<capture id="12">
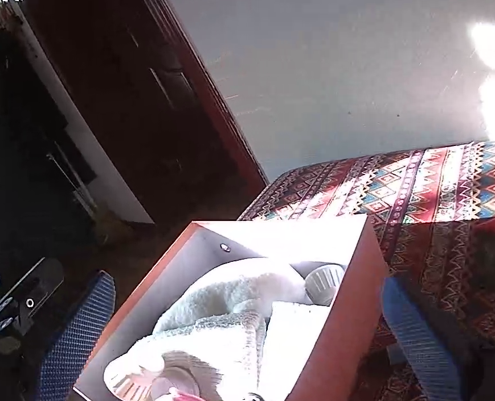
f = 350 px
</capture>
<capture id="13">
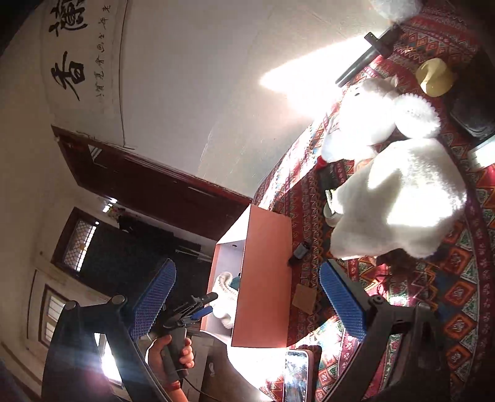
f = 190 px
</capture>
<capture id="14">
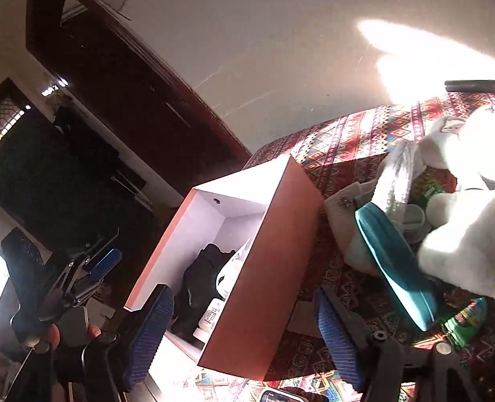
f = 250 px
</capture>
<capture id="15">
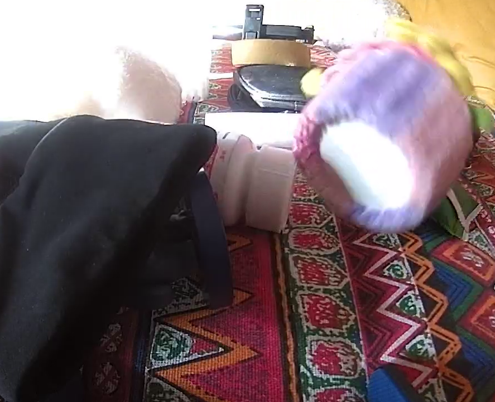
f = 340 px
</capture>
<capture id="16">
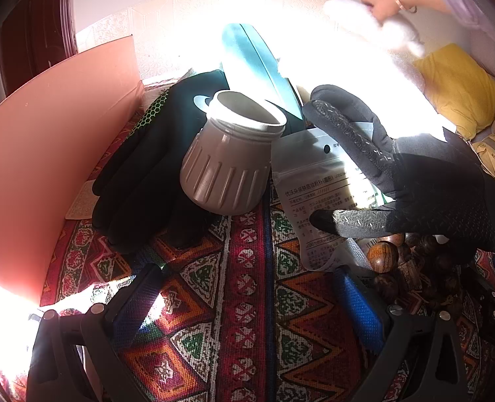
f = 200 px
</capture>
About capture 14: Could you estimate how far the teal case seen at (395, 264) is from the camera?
roughly 7.9 in
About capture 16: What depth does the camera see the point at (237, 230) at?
roughly 4.2 in
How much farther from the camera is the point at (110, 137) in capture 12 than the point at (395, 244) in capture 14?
52.9 in
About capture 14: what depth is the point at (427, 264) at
roughly 7.1 in
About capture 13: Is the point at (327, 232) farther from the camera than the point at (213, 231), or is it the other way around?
the point at (213, 231)
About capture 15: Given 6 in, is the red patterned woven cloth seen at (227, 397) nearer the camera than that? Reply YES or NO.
YES
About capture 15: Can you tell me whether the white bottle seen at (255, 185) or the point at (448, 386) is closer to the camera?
the point at (448, 386)
